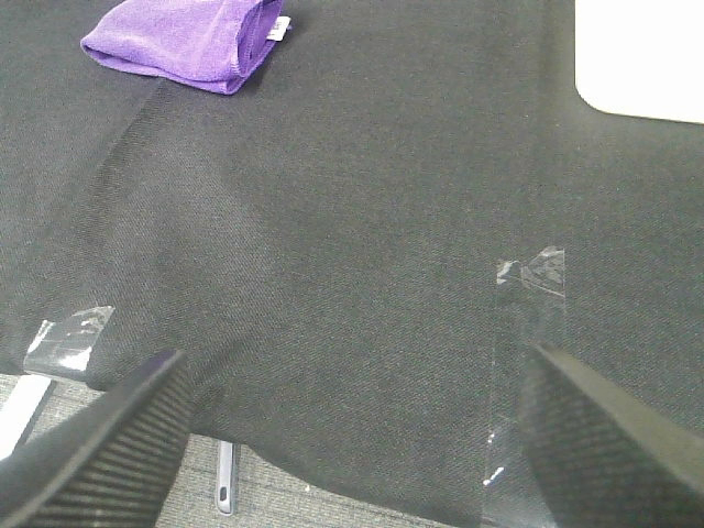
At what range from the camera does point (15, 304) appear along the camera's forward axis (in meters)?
0.380

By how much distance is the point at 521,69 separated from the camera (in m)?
0.490

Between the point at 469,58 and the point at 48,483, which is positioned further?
the point at 469,58

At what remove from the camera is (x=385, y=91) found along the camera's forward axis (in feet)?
1.582

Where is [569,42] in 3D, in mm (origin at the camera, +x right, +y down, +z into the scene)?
(198, -185, 508)

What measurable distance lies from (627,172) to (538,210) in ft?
0.265

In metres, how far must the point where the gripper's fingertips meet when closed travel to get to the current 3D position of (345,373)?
0.230

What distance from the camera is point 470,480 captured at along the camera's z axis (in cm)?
31.1

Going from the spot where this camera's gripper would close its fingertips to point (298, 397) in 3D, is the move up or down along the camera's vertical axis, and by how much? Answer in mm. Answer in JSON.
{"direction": "down", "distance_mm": 62}

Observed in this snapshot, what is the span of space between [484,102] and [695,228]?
0.186m

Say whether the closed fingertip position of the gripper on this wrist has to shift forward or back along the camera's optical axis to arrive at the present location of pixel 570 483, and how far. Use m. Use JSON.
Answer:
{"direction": "back", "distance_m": 0.022}

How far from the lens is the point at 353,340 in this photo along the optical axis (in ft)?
1.171

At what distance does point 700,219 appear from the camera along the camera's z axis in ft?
1.305

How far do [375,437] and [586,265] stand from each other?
18.6 cm

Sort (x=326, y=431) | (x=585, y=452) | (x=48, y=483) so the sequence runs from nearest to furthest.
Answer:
1. (x=48, y=483)
2. (x=585, y=452)
3. (x=326, y=431)

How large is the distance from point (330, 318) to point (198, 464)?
694 millimetres

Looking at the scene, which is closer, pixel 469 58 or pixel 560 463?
pixel 560 463

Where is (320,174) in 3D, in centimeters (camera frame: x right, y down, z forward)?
(-2.5, -5.6, 43.3)

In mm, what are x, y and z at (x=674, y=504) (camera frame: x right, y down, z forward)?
(40, 32, 68)

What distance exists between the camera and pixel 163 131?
46.5 centimetres

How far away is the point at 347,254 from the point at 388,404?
0.360 feet

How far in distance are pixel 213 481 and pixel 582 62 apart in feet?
2.685

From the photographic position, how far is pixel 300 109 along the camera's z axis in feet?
1.557

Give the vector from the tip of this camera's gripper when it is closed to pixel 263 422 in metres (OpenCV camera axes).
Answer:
(-0.053, 0.076, 0.211)

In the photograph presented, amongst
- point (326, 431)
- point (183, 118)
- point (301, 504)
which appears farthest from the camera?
point (301, 504)

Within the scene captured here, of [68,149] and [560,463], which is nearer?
[560,463]

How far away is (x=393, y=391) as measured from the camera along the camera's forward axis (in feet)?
1.110
